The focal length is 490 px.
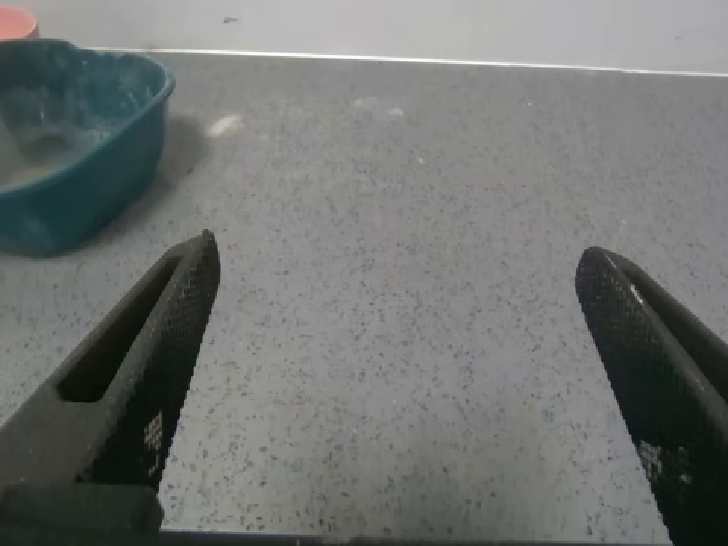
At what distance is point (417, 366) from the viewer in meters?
0.298

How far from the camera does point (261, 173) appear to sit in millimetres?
436

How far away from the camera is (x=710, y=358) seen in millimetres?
85

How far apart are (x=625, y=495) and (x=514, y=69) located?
0.515 metres

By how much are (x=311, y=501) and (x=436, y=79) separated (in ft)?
1.622

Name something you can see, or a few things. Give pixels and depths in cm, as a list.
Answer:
- teal dish (79, 173): 31.1 cm

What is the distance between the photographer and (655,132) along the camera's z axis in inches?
19.81

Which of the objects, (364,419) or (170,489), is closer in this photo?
(170,489)

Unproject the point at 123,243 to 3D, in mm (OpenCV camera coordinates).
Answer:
(-182, -22, 369)

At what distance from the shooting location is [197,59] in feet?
1.993

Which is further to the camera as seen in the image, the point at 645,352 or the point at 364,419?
the point at 364,419

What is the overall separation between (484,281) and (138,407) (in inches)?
11.77

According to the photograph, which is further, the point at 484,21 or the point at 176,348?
the point at 484,21

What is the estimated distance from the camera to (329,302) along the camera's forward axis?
33.3 centimetres

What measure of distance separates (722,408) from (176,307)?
0.094m

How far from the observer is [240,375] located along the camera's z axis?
11.42 inches

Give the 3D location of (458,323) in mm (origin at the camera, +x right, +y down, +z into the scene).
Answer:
(62, 33, 323)

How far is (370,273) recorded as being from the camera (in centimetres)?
35.2
